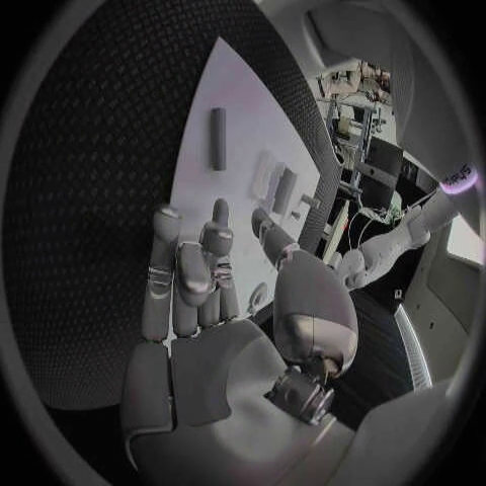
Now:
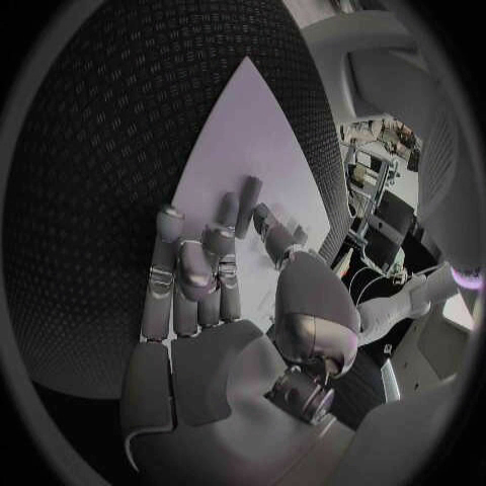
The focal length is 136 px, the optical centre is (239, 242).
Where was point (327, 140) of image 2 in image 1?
[302, 96]
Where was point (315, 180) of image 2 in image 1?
[299, 135]
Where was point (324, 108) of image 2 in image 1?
[295, 69]
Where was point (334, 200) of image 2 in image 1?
[319, 150]
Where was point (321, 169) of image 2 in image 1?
[303, 124]
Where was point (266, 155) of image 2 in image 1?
[252, 115]
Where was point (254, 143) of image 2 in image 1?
[241, 107]
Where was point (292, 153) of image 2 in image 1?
[272, 111]
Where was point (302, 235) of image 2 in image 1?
[294, 178]
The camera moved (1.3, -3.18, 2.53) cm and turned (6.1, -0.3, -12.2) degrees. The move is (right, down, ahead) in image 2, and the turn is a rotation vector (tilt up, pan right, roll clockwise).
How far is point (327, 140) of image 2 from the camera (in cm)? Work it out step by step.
Same point in image 1: (302, 96)
Lens distortion: too large to triangulate
Estimated depth ≈ 17.5 cm
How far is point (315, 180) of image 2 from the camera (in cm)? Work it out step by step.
Same point in image 1: (299, 135)
Lens distortion: too large to triangulate
Estimated depth ≈ 19.7 cm
